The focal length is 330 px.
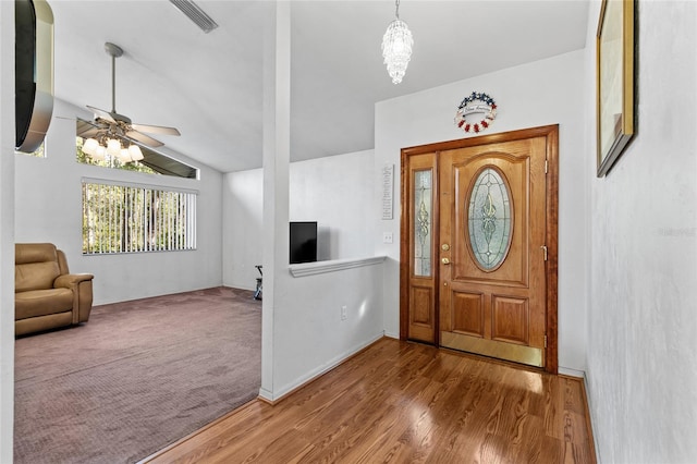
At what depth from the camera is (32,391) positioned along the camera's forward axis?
8.03 feet

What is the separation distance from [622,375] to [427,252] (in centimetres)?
233

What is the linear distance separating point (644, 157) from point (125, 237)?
677cm

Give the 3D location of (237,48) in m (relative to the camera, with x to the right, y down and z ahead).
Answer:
(-1.08, -1.79, 3.19)

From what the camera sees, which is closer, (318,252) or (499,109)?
(499,109)

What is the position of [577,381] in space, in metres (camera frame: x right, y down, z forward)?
(1.82, 1.19, 2.60)

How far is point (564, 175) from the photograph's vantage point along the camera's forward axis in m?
2.71

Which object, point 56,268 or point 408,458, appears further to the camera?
point 56,268

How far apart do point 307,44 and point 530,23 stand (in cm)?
182

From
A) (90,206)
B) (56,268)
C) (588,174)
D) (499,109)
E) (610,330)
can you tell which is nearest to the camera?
(610,330)

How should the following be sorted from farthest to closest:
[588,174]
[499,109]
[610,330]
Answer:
[499,109] → [588,174] → [610,330]

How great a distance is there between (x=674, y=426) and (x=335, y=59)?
3.27 metres

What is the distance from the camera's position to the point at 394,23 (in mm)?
1908

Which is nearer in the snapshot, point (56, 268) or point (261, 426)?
point (261, 426)

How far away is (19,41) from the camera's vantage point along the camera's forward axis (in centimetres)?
71

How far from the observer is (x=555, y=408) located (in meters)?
2.19

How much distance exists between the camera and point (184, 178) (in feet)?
21.4

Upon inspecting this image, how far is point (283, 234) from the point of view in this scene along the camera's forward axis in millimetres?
2377

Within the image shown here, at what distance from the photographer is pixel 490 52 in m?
2.75

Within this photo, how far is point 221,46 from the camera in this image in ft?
10.5

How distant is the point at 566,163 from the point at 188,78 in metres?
4.10

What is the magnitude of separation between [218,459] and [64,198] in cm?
521

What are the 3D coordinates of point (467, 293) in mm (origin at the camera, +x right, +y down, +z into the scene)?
(1151, 594, 3160)
